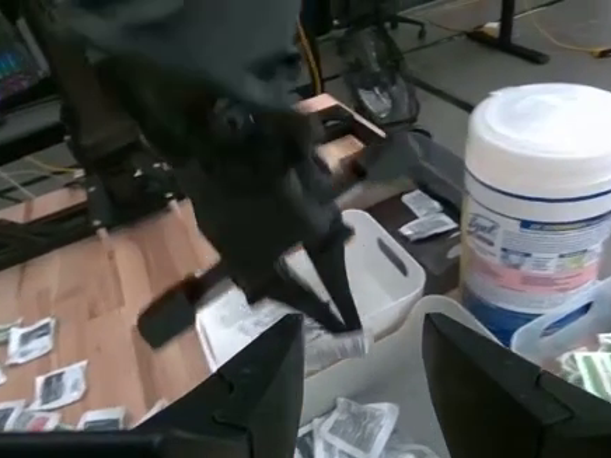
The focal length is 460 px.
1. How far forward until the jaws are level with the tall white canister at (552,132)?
19.5 cm
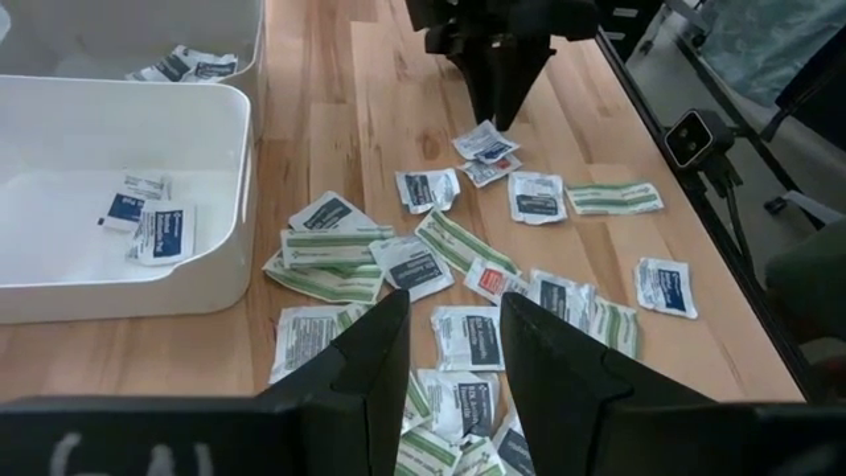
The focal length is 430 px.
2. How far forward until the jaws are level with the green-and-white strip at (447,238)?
22.5 cm
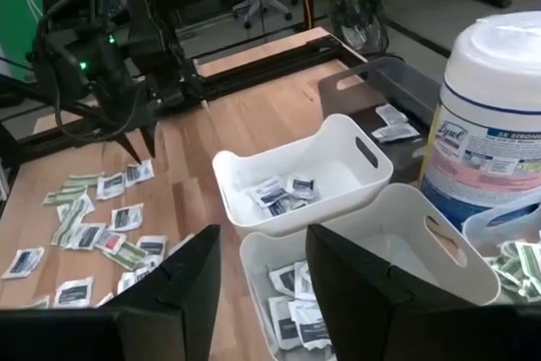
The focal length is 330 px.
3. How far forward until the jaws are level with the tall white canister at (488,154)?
16.9 cm
